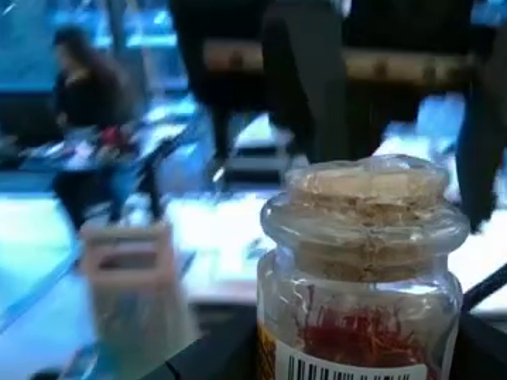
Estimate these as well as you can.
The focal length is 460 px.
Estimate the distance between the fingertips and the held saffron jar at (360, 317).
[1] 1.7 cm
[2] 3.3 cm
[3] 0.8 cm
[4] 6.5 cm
2
